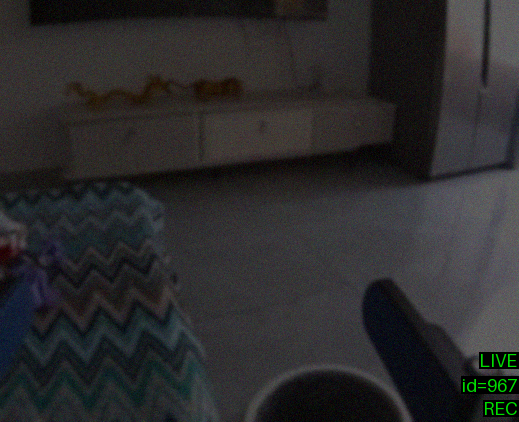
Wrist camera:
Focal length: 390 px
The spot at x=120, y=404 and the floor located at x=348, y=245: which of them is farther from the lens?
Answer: The floor located at x=348, y=245.
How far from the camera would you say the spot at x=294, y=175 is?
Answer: 7 ft.
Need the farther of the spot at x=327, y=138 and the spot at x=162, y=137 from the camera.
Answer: The spot at x=327, y=138.
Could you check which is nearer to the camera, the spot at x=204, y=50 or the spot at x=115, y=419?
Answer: The spot at x=115, y=419.
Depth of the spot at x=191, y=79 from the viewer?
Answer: 6 ft.
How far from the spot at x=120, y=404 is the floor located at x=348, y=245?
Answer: 4 ft.
